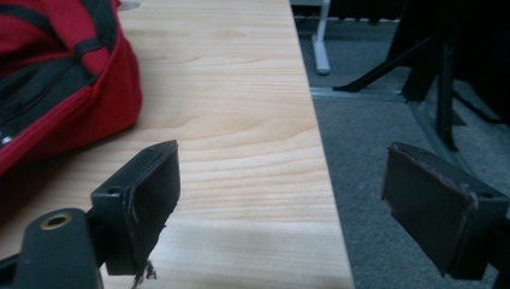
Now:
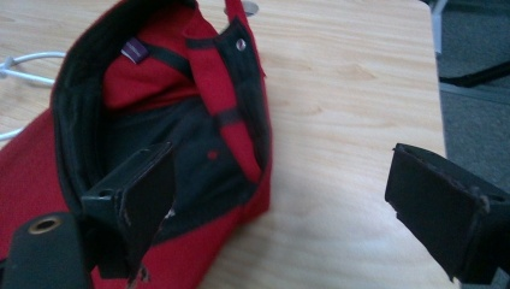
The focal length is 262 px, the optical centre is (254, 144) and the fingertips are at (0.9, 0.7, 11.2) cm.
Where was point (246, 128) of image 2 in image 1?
[108, 51]
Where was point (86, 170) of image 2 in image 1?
out of view
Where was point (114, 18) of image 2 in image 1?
out of view
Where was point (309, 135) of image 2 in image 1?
[186, 74]
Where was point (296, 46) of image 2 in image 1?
[175, 23]
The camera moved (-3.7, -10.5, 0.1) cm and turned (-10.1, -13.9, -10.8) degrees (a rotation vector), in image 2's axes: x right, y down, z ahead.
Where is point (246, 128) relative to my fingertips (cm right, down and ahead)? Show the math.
In image 1: (108, 51)
Lens distortion: small
With the camera's turn undone = (108, 51) rotated by (10.1, 13.9, 10.8) degrees = (197, -14)
Disparity in y = -14 - 128 = -142 px
Pixels from centre = -14 - 144 = -158 px
Depth = (focal length · move down - pixels from centre · move ahead) / disparity = (262 · (-10.5) - (-158) · 0.1) / (-142) = (-2751 - (-15.8)) / (-142) = -2735.2 / (-142) = 19.3 cm
Right of the camera = (x - centre x) · depth / focal length = (246 - 254) · 19.3 / 262 = -0.6 cm
Down from the camera = (y - centre y) · depth / focal length = (128 - 144) · 19.3 / 262 = -1.2 cm
From the fingertips = (right, down, depth) - fingertips = (-0.6, -1.2, 19.3) - (0.9, 0.7, 11.2) = (-1.5, -1.9, 8.1) cm
Is that point where the fingertips would close? no
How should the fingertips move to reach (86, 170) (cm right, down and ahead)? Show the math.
In image 1: out of view, so can't triangulate
Depth by eye ≈ 19.7 cm
Right of the camera ≈ -12.8 cm
Down from the camera ≈ 2.0 cm
From the fingertips = (right, down, depth) - fingertips = (-12.8, 2.0, 19.7) - (0.9, 0.7, 11.2) = (-13.7, 1.3, 8.5) cm
Is that point where the fingertips would close? no
